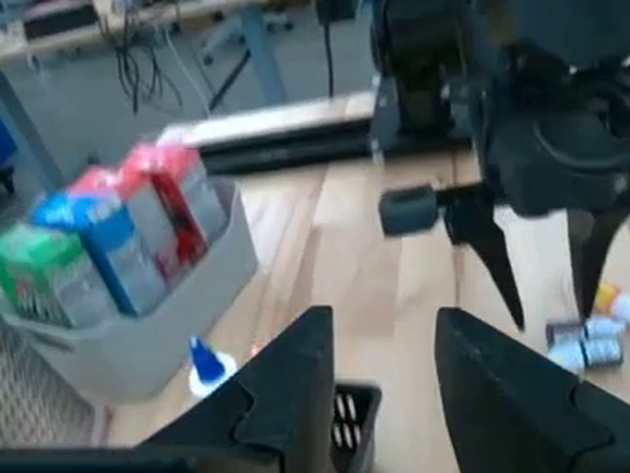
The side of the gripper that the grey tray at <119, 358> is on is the left.
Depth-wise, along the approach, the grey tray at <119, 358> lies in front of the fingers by 27.3 centimeters.
